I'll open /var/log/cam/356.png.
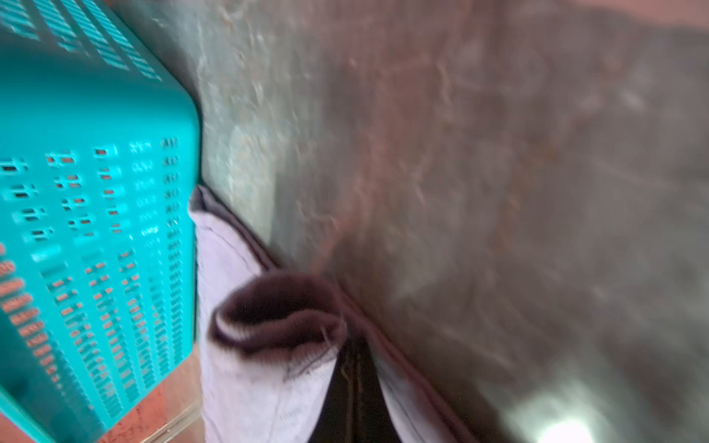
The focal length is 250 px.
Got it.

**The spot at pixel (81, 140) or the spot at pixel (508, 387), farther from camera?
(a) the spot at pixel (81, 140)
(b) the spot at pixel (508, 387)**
(a) the spot at pixel (81, 140)

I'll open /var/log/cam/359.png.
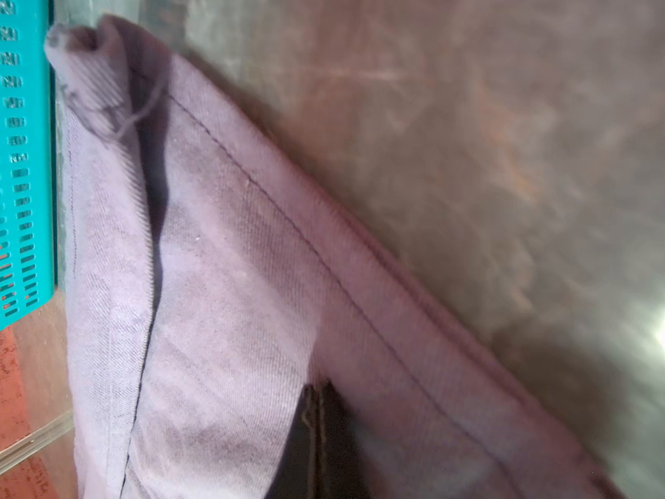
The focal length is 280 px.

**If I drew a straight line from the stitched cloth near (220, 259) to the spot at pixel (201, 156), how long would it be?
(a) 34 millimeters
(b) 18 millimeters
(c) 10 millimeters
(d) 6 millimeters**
(a) 34 millimeters

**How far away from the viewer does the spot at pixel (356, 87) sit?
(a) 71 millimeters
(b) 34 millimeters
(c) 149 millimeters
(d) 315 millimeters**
(a) 71 millimeters

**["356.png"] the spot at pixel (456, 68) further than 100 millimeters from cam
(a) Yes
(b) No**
(b) No

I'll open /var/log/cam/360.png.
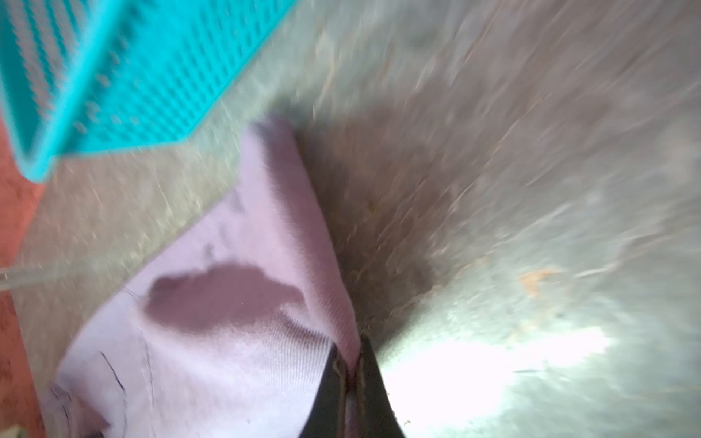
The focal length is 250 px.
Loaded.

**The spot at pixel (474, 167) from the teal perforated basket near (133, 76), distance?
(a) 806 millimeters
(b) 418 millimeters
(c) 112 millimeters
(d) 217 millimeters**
(d) 217 millimeters

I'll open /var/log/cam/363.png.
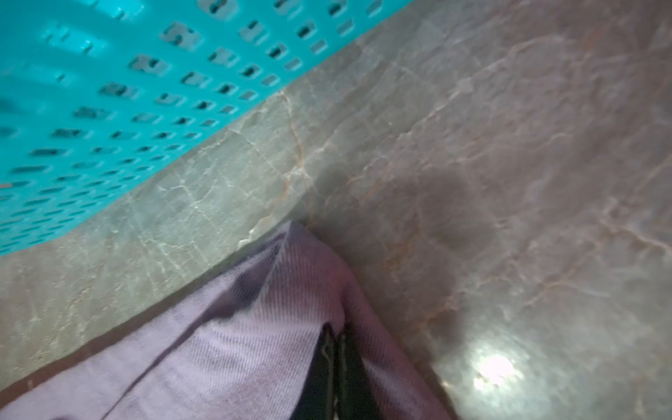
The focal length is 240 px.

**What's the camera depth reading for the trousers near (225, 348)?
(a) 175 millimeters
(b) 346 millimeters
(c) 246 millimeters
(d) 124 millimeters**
(d) 124 millimeters

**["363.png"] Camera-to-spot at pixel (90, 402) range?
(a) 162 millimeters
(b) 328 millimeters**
(a) 162 millimeters

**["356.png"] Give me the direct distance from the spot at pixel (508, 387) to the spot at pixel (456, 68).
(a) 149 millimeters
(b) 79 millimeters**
(b) 79 millimeters

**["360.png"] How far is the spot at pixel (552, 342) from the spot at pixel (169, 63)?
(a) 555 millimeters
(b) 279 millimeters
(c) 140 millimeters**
(b) 279 millimeters

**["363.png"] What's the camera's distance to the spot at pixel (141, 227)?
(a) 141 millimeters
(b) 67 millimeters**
(a) 141 millimeters

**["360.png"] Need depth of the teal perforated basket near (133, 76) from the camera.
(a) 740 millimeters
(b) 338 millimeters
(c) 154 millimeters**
(c) 154 millimeters

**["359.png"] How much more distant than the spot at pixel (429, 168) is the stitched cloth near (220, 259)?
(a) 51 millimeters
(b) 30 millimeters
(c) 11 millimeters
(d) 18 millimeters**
(b) 30 millimeters

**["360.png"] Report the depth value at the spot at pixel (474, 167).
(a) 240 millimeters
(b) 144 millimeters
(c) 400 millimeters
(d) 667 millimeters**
(b) 144 millimeters

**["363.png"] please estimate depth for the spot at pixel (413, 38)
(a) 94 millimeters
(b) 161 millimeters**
(a) 94 millimeters

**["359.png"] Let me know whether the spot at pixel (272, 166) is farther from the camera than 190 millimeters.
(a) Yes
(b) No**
(b) No

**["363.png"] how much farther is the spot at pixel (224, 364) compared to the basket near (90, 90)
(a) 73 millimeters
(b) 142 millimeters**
(a) 73 millimeters

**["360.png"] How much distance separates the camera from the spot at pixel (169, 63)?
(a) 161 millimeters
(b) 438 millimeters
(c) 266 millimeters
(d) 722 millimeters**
(a) 161 millimeters

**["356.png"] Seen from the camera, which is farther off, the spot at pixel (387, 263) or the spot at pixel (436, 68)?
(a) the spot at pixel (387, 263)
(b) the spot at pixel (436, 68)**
(a) the spot at pixel (387, 263)

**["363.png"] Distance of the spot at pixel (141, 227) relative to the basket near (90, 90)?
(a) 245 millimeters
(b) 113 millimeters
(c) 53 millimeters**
(b) 113 millimeters

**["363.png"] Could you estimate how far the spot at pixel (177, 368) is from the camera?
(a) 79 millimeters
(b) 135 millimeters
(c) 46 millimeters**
(b) 135 millimeters

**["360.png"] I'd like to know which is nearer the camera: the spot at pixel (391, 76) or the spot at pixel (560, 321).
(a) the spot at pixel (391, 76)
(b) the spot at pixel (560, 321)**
(b) the spot at pixel (560, 321)

